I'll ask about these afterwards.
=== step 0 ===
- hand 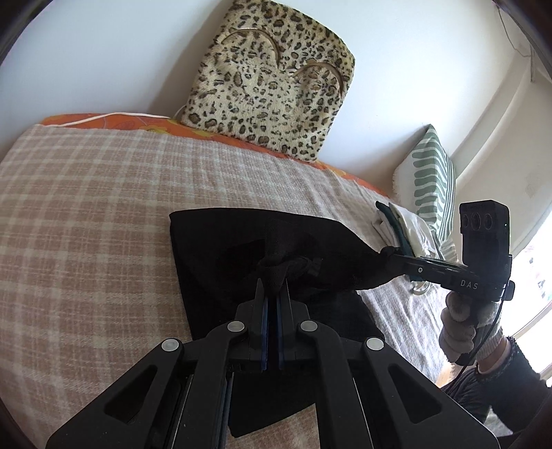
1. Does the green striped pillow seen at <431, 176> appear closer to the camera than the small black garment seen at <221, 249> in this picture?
no
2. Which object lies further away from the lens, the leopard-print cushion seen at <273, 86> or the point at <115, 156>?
the leopard-print cushion seen at <273, 86>
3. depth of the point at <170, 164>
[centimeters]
28.0 cm
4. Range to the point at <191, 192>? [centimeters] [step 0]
26.4 cm
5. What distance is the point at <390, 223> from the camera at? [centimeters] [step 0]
44.6 cm
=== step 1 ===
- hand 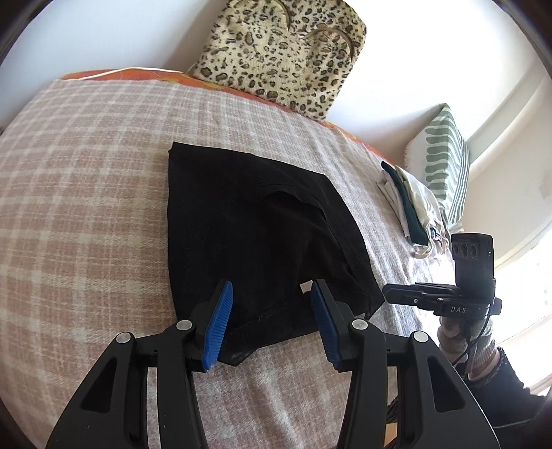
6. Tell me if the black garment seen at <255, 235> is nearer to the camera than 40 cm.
yes
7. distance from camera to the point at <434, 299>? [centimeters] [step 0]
41.4 cm
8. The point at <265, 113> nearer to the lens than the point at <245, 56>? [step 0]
no
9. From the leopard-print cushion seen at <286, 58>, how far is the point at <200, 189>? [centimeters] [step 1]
42.0 cm
